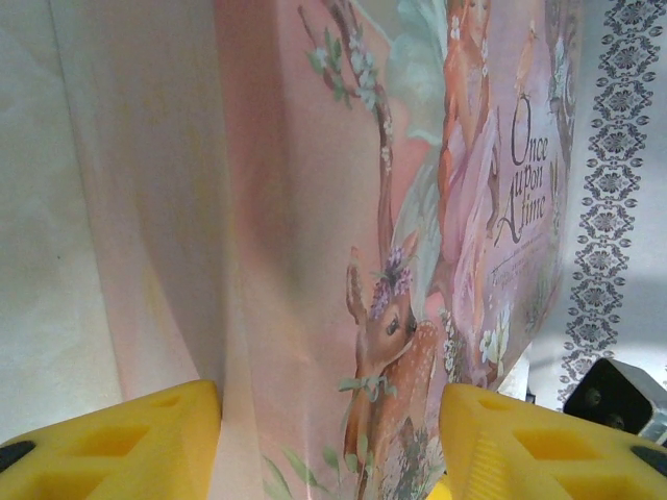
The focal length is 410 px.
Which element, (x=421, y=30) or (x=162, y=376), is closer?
(x=421, y=30)

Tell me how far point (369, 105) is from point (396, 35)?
16mm

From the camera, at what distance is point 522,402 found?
0.261ft

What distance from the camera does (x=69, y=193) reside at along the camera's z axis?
0.377 feet

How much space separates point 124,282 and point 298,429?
6.7cm

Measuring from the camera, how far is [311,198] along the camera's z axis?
0.226 ft

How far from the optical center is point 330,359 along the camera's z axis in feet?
0.26

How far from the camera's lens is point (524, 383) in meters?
0.65

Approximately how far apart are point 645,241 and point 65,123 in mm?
730

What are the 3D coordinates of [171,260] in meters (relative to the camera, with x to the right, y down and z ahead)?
(-0.035, 0.002, 0.092)

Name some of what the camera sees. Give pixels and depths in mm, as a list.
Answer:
- tin [417,208]: 93 mm

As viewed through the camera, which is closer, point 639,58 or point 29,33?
point 29,33

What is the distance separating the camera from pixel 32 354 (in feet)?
0.37

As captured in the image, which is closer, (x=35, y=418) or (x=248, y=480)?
(x=248, y=480)

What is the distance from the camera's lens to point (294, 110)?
0.06 metres

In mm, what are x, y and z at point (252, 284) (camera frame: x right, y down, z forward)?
(-13, 6, 73)

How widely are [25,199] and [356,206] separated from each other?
91 millimetres

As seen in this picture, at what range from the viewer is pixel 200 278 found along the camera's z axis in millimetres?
85
